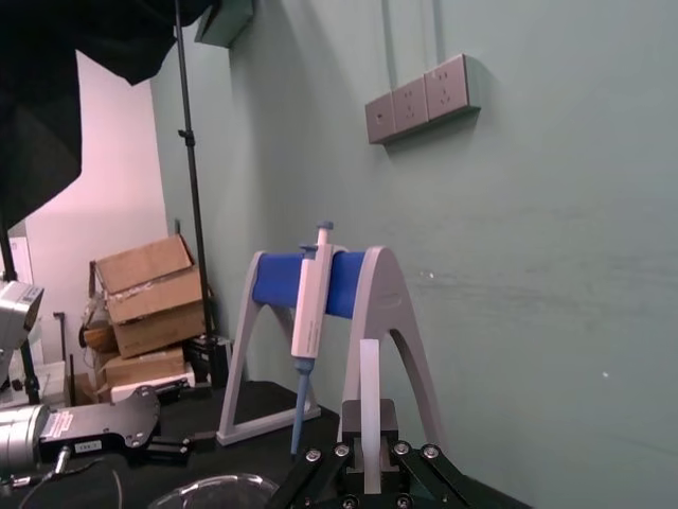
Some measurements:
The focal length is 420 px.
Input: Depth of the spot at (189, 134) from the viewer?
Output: 111.3cm
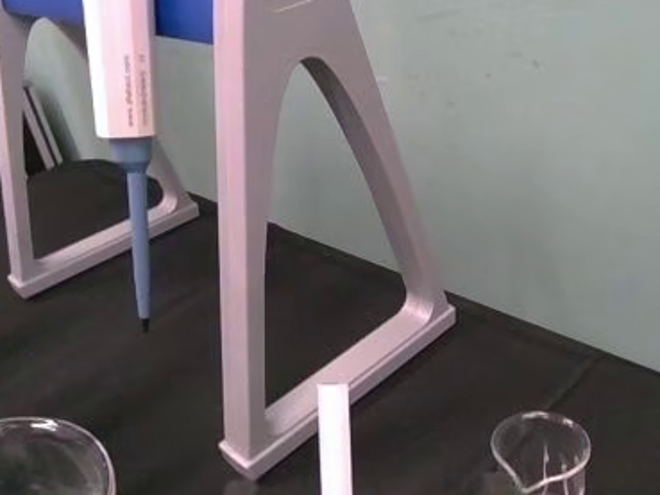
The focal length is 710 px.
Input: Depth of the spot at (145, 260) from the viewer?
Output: 36.9cm
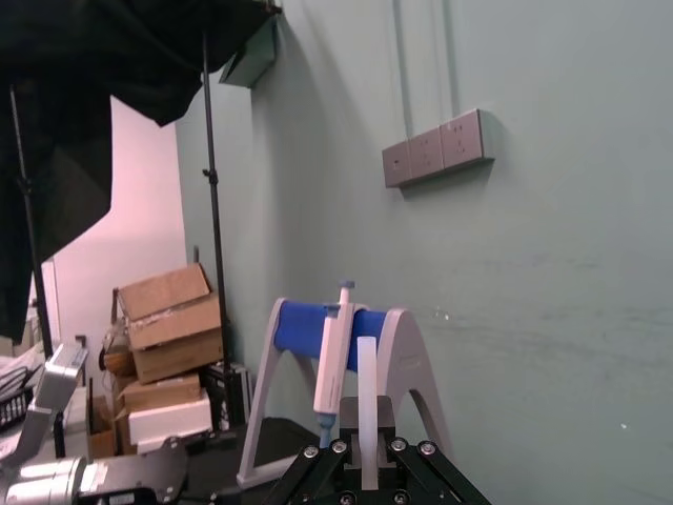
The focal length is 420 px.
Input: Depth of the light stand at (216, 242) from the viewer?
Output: 120.6cm
